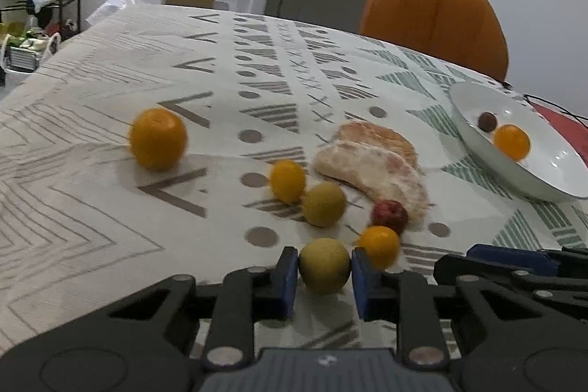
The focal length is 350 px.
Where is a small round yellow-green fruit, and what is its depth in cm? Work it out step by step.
Location: (323, 260)
Endpoints: (324, 238), (324, 294)
Apparent span = 294 - 238 = 56 px
Physical span ≈ 2.4 cm
Depth = focal length * physical span / apparent span = 350 * 2.4 / 56 = 15.0 cm
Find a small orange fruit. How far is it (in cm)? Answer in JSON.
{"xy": [158, 137], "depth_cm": 18.8}
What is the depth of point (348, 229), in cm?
21.4
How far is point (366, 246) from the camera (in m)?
0.188
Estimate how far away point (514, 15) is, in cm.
117.0
